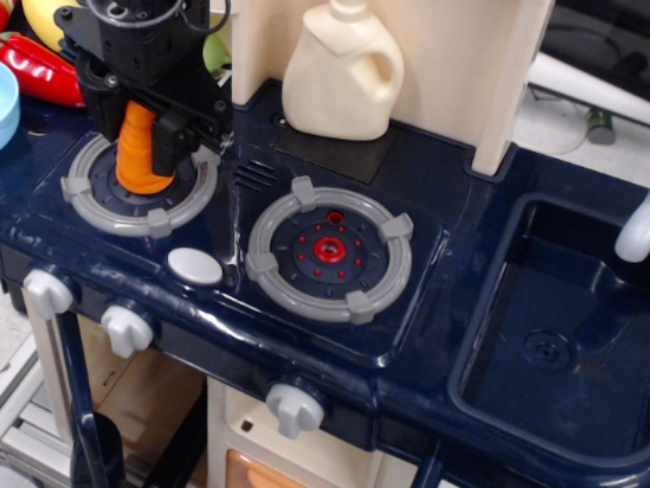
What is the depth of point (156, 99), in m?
0.396
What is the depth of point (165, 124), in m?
0.385
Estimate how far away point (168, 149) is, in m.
0.398
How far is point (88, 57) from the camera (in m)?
0.403
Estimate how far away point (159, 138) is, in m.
0.397
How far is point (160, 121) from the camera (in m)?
0.389
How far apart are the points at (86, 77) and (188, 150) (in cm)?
6.6
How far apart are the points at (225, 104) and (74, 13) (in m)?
0.089
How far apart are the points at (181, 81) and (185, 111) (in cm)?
1.4
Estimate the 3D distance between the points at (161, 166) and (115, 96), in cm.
4.3
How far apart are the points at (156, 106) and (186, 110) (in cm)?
2.0
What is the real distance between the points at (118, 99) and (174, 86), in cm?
6.1
